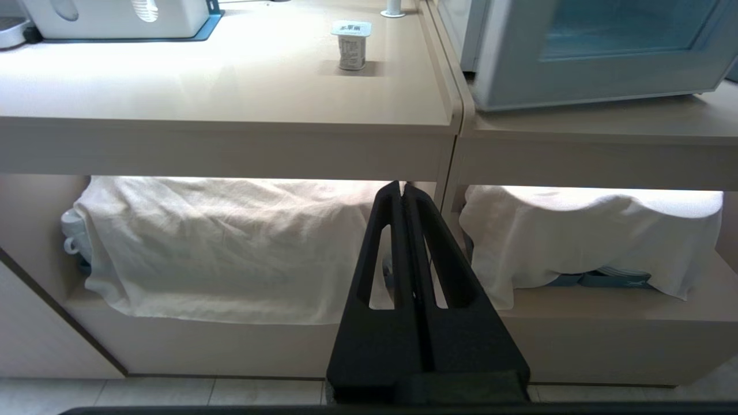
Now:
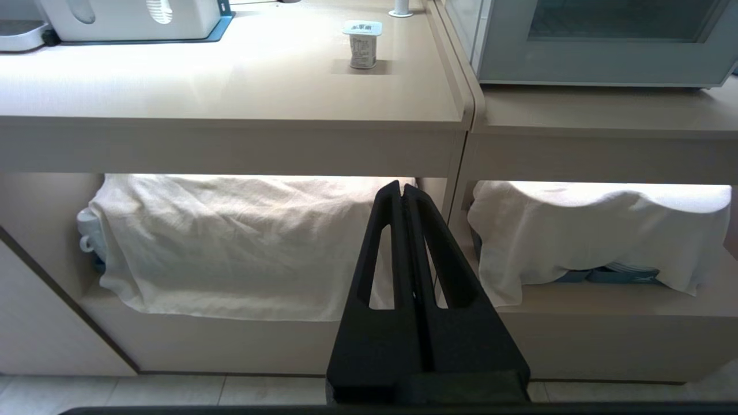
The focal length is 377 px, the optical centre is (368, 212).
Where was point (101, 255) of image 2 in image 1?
[86, 256]
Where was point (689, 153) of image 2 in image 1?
[681, 159]
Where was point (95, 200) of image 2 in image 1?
[80, 201]
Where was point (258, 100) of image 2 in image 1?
[243, 101]
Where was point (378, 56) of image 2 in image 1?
[368, 57]
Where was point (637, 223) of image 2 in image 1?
[629, 228]
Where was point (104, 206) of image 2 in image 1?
[89, 207]
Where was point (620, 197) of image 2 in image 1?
[612, 202]
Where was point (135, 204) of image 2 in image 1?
[121, 205]
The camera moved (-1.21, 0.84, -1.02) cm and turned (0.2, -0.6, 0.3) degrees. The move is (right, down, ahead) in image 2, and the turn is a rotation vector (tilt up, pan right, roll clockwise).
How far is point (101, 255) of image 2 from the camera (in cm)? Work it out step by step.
In image 1: (86, 256)
Lens distortion: small
Without the rotation = (86, 256) rotated by (-0.2, 0.6, -0.3) degrees = (92, 258)
Parallax in x = 92 - 101 = -9 px, too small to triangulate
Depth by eye ~ 85.8 cm
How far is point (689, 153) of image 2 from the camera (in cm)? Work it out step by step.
In image 1: (681, 159)
Lens distortion: small
Without the rotation = (681, 159) rotated by (-0.2, 0.6, -0.3) degrees = (687, 158)
Parallax in y = 158 - 153 = 5 px, too small to triangulate
Depth by eye ~ 53.3 cm
